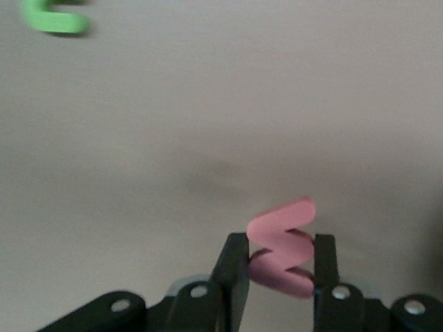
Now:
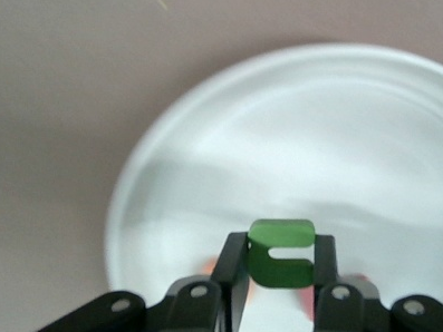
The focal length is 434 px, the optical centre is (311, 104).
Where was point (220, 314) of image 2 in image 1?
on the gripper
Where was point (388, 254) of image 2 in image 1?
out of view
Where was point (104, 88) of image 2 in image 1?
out of view
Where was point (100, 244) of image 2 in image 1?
hidden
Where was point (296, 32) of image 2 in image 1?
out of view
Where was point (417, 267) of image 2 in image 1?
out of view
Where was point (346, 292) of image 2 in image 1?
on the gripper
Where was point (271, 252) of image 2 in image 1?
moved
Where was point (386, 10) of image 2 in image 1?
out of view
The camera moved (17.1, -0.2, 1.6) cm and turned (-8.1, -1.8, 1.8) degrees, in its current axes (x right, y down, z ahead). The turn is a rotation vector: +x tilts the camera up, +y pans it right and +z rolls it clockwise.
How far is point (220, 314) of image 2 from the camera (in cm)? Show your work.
Same point in image 1: it moves with the camera, so can't triangulate
Depth by eye ≈ 11.1 cm
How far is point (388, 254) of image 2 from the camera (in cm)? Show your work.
Same point in image 1: out of view, so can't triangulate
Depth by eye ≈ 21.1 cm
